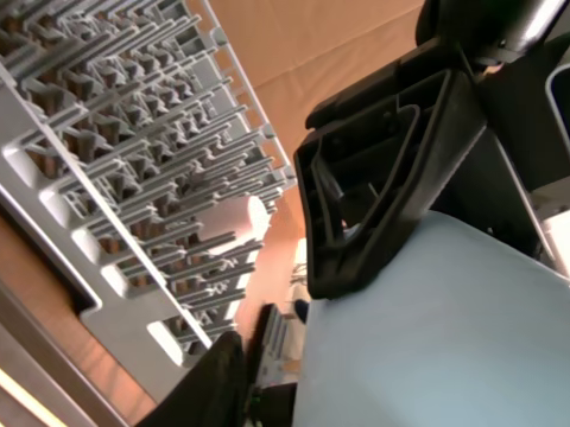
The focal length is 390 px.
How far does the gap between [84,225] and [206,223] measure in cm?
23.2

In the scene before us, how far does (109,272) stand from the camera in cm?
33.9

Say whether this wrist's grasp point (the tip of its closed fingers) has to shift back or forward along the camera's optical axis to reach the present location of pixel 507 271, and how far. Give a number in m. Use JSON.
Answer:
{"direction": "back", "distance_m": 0.020}

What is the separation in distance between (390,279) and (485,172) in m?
0.073

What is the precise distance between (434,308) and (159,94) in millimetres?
600

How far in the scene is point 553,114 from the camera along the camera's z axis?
0.122m

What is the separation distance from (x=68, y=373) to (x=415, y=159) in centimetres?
34.4

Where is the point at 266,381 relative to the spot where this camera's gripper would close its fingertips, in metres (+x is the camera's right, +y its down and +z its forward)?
(-0.030, 0.238, 0.528)

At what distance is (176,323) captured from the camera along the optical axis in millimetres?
386

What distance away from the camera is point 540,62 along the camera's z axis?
0.122m

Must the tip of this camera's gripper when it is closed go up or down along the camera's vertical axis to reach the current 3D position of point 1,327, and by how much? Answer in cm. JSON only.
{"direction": "down", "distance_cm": 5.5}

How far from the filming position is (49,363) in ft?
1.043

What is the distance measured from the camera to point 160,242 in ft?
1.546

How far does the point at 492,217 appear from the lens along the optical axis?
140 mm

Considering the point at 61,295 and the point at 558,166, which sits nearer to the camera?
the point at 558,166

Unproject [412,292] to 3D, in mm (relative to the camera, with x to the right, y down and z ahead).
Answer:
(26, 16, 79)

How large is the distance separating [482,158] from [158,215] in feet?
1.465

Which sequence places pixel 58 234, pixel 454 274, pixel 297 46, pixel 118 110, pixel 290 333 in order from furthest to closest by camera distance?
pixel 297 46 → pixel 290 333 → pixel 118 110 → pixel 58 234 → pixel 454 274

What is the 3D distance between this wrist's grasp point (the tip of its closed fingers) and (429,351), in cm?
4.2

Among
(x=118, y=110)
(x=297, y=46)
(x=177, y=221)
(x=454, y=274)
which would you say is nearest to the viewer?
(x=454, y=274)

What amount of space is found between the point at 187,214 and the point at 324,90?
49.1 cm

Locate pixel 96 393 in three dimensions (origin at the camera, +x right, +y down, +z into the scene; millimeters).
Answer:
(-166, 159, 340)

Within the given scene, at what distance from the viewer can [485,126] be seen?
0.425 ft

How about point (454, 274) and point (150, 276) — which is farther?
point (150, 276)

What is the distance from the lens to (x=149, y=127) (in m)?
0.522

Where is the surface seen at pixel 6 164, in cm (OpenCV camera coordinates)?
(-20.9, -3.7, 29.1)

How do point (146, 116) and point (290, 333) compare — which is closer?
point (146, 116)
